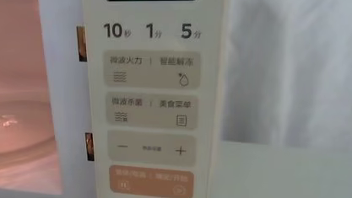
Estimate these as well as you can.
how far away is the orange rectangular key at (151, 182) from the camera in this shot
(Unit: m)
0.231 meters
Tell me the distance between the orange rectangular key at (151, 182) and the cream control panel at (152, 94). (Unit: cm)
6.4 centimeters
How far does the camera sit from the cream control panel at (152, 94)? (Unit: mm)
204 millimeters
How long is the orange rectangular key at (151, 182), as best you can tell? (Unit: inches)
2.3 inches
